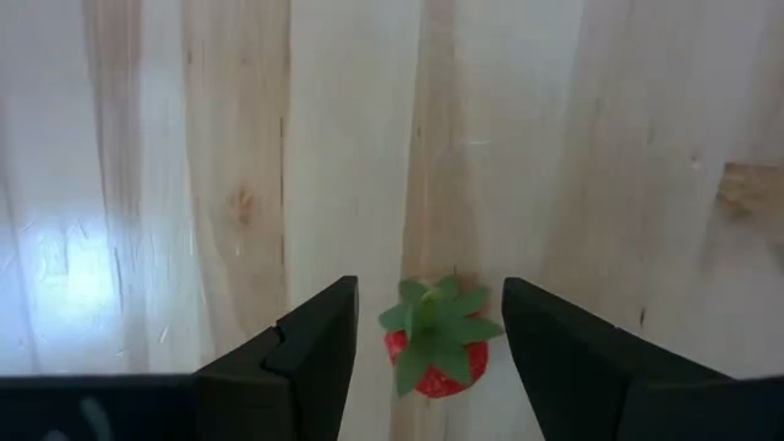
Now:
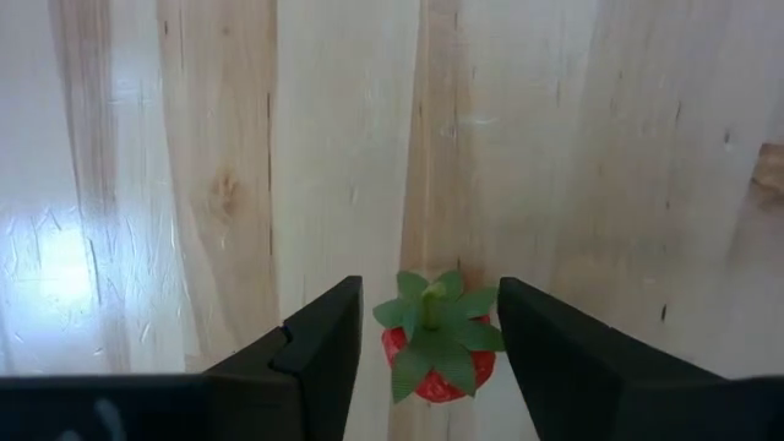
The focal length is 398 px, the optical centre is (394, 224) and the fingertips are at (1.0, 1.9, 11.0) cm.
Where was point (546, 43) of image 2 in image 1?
[533, 72]
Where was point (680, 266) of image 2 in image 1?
[656, 271]
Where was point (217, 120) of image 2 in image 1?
[235, 140]
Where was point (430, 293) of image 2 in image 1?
[429, 297]
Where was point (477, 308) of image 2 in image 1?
[470, 309]
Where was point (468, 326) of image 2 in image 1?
[463, 327]
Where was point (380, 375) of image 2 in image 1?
[382, 374]
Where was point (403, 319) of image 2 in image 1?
[405, 322]
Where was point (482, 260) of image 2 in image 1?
[475, 266]
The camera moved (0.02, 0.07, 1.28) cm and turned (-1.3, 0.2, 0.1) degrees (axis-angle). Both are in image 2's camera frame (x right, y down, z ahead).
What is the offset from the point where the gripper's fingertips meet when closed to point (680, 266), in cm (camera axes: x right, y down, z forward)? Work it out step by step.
Same point in image 1: (656, 271)
Lens distortion: small
With the camera's turn undone = (656, 271) rotated by (1.3, -0.2, -0.1) degrees = (653, 261)
Shift in x = 653 − 680 = -27 px
Pixels from centre = 653 − 394 = 259 px
Depth = (focal length × move right − pixels from centre × move ahead) ÷ shift = (398 × 0.02 − 259 × 1.28) ÷ (-27) = (7.96 − 331.52) ÷ (-27) = -323.56 ÷ (-27) = 12.0 cm
Right of the camera = (x − centre x) × depth ÷ focal length = (680 − 394) × 12.0 ÷ 398 = 8.6 cm
Down from the camera = (y − centre y) × depth ÷ focal length = (266 − 224) × 12.0 ÷ 398 = 1.3 cm
From the fingertips = (right, down, depth) − fingertips = (8.6, 1.3, 12.0) − (1.0, 1.9, 11.0) = (7.6, -0.6, 1.0) cm
Between the fingers? no
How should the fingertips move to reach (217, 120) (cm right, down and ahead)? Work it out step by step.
Same point in image 1: (235, 140)
Lens distortion: small
With the camera's turn undone = (235, 140) rotated by (1.3, -0.2, -0.1) degrees = (232, 131)
Shift in x = 232 − 217 = 15 px
Pixels from centre = 232 − 394 = -162 px
Depth = (focal length × move right − pixels from centre × move ahead) ÷ shift = (398 × 0.02 − (-162) × 1.28) ÷ 15 = (7.96 − (-207.36)) ÷ 15 = 215.32 ÷ 15 = 14.4 cm
Right of the camera = (x − centre x) × depth ÷ focal length = (217 − 394) × 14.4 ÷ 398 = -6.4 cm
Down from the camera = (y − centre y) × depth ÷ focal length = (120 − 224) × 14.4 ÷ 398 = -3.8 cm
From the fingertips = (right, down, depth) − fingertips = (-6.4, -3.8, 14.4) − (1.0, 1.9, 11.0) = (-7.4, -5.7, 3.4) cm
Between the fingers? no
